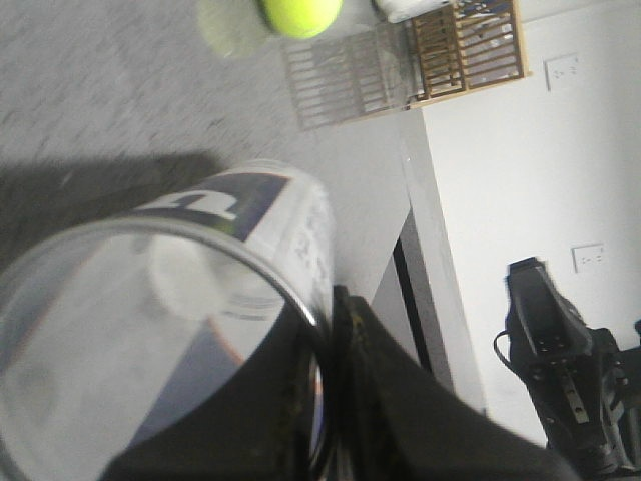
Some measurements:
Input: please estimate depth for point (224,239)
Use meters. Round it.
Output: about 0.10 m
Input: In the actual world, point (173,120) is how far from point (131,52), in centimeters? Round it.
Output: about 4 cm
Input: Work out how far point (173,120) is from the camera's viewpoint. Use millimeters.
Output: about 273 mm
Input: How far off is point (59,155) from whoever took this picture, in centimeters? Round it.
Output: about 20 cm
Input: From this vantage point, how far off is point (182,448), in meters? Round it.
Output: about 0.06 m
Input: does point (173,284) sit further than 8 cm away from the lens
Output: yes
